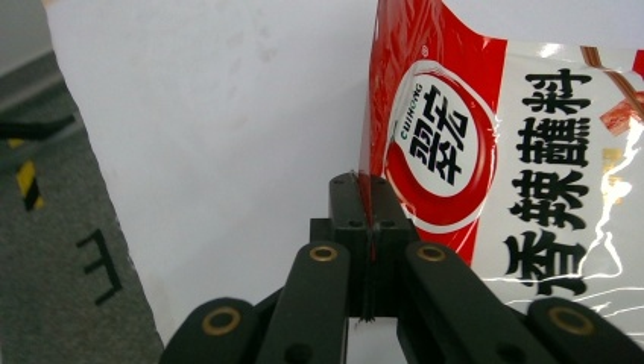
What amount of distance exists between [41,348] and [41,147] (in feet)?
2.04

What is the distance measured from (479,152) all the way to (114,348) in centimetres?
91.7

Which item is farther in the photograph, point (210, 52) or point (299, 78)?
point (210, 52)

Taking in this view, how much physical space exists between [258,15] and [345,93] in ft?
0.31

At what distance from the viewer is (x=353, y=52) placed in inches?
7.80

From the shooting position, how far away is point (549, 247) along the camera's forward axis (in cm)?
12.6

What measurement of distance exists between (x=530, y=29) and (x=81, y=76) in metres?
0.28

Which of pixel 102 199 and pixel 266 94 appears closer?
pixel 266 94

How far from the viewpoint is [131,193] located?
0.17m

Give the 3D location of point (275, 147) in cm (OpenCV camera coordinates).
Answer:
(-2.5, -1.8, 17.3)

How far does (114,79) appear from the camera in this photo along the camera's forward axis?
0.703ft

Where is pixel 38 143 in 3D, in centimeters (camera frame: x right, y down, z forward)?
(-92.2, -12.6, 106.2)

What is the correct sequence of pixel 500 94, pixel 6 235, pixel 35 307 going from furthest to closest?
pixel 6 235, pixel 35 307, pixel 500 94

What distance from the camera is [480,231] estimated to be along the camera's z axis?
13.5cm

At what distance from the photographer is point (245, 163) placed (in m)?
0.17

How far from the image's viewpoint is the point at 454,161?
14.8 centimetres

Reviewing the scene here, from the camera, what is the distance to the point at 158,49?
22.2 centimetres

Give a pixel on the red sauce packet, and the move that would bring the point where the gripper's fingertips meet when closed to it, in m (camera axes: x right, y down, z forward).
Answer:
[456, 152], offset (0.051, -0.021, 0.036)
